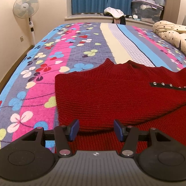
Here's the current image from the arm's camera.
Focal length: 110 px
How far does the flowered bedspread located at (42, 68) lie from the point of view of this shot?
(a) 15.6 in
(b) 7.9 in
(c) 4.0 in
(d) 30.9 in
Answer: a
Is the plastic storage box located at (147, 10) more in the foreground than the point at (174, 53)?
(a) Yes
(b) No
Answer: b
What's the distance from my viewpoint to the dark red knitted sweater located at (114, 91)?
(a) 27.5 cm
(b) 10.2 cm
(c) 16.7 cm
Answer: a
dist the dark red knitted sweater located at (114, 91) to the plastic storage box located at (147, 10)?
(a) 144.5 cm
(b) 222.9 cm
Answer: b
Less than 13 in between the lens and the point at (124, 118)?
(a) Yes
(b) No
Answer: a
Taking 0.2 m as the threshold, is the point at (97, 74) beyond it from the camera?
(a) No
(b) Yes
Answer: b
